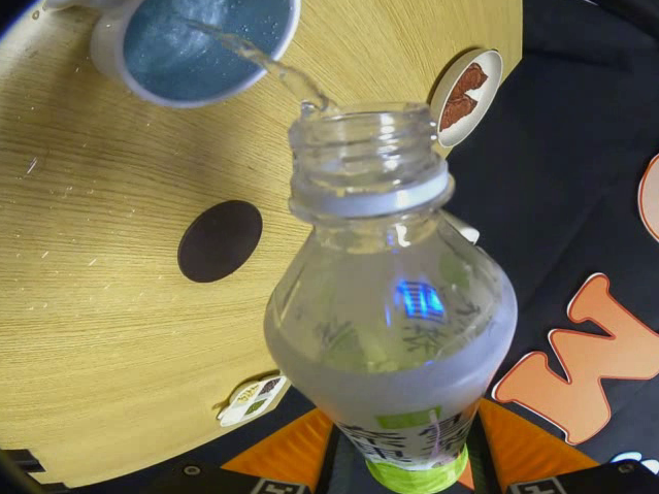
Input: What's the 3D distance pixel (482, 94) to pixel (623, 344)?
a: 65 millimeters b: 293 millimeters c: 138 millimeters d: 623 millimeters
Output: d
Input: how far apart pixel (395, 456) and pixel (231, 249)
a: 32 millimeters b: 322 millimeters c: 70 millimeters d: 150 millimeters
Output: b
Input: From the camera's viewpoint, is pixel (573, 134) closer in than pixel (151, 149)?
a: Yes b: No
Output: b
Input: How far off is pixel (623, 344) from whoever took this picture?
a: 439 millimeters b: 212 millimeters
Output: a
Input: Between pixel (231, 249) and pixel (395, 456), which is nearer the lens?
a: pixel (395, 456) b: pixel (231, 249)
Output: a
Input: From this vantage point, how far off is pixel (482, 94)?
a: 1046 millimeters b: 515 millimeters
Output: b
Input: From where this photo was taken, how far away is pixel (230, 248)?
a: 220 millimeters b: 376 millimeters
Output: b
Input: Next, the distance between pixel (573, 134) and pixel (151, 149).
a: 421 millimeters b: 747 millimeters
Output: b
